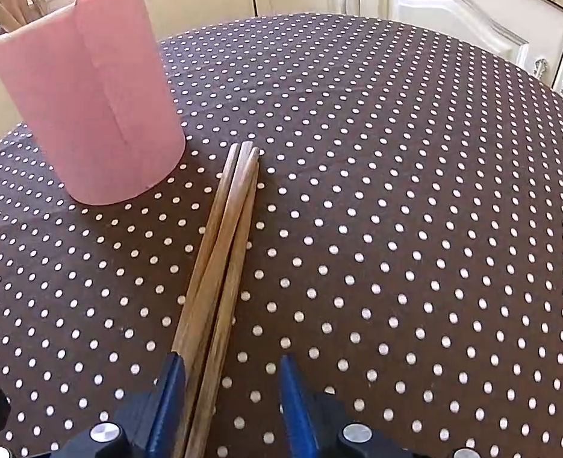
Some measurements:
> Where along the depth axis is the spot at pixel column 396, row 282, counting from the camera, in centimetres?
Along the camera's viewing axis, the spot at pixel column 396, row 282 is 15cm out.
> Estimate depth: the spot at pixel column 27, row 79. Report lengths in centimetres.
The depth of the spot at pixel column 27, row 79 is 12cm.
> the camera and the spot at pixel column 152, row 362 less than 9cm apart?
No.
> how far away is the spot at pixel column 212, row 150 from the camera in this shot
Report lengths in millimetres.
The spot at pixel column 212, row 150 has a depth from the camera of 198mm.
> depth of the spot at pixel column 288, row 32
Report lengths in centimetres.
The estimated depth of the spot at pixel column 288, row 32 from the camera is 30cm.
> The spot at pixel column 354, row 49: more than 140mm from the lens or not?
Yes.
